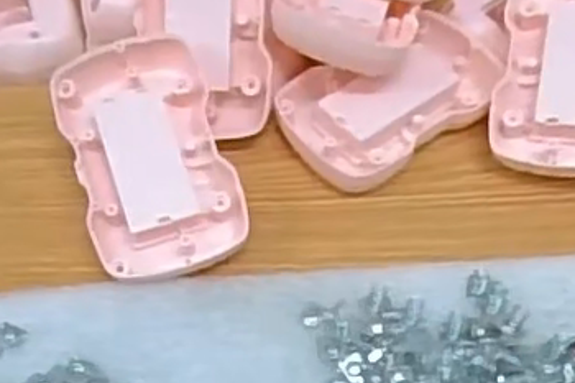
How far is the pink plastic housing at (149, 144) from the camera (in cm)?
36.1
